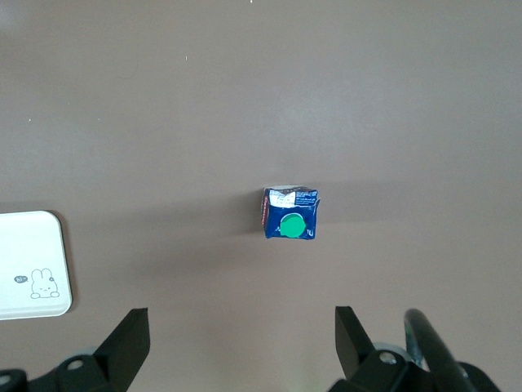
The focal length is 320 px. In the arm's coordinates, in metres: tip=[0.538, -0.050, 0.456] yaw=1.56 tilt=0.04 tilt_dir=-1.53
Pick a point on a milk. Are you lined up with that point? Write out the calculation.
Milk: at (288, 214)
Spot straight below the gripper: (263, 200)
Gap right in the picture ≈ 0.039 m
Gap up in the picture ≈ 0.007 m (measured in the arm's xy plane; from this camera angle, the point appears below the landing spot)
Picture right, in the arm's axes = (cos(yaw), sin(yaw)) = (cos(1.56), sin(1.56)) = (0.011, 1.000)
Picture up, in the arm's axes = (-sin(yaw), cos(yaw)) = (-1.000, 0.011)
Move = gap right * picture right + gap up * picture up = 0.039 * (0.011, 1.000) + 0.007 * (-1.000, 0.011) = (-0.007, 0.039) m
Target = tip + move = (0.538, -0.050) + (-0.007, 0.039) = (0.531, -0.011) m
Distance to move = sqrt((-0.007)^2 + 0.039^2) = 0.040 m
Lined up (within 0.02 m)? 0.040 >= 0.02, so no
